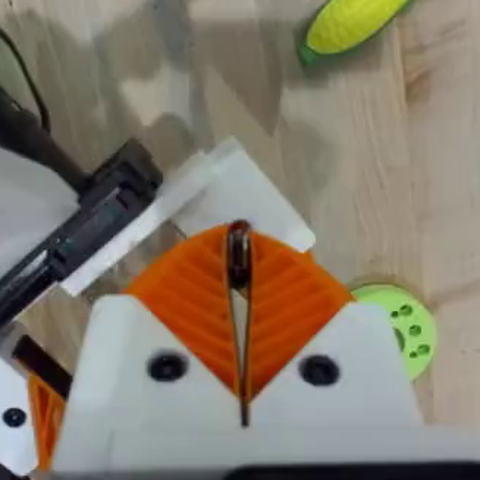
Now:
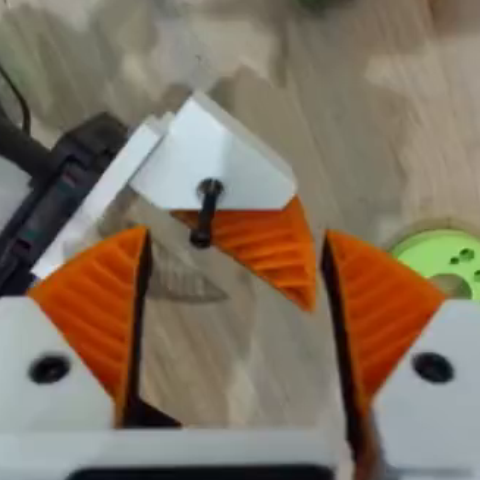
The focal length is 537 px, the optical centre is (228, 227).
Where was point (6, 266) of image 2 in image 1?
[29, 277]
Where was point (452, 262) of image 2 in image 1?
[393, 315]
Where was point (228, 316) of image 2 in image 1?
hidden
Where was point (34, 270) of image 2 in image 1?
[63, 283]
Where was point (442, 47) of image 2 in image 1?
[411, 126]
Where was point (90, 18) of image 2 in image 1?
[95, 38]
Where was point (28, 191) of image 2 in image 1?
[76, 208]
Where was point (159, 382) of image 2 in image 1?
hidden
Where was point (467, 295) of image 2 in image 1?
[399, 347]
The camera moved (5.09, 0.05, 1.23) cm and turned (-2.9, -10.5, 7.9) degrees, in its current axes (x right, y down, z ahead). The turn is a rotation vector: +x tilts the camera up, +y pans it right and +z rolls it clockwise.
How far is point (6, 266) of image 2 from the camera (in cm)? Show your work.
Same point in image 1: (29, 277)
Lens distortion: small
With the camera's turn undone = (29, 277) rotated by (2.9, 10.5, -7.9) degrees = (142, 267)
Shift in x = 142 - 6 = 136 px
Pixels from centre = 142 - 228 = -86 px
Depth = (focal length * move right - pixels from centre * move ahead) / shift = (537 * 5.09 - (-86) * 1.23) / 136 = (2733.33 - (-105.78)) / 136 = 2839.11 / 136 = 20.9 cm
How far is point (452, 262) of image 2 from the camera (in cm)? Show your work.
Same point in image 1: (393, 315)
Lens distortion: small
With the camera's turn undone = (393, 315) rotated by (2.9, 10.5, -7.9) degrees = (517, 261)
Shift in x = 517 - 452 = 65 px
Pixels from centre = 517 - 228 = 289 px
Depth = (focal length * move right - pixels from centre * move ahead) / shift = (537 * 5.09 - 289 * 1.23) / 65 = (2733.33 - 355.47) / 65 = 2377.86 / 65 = 36.6 cm
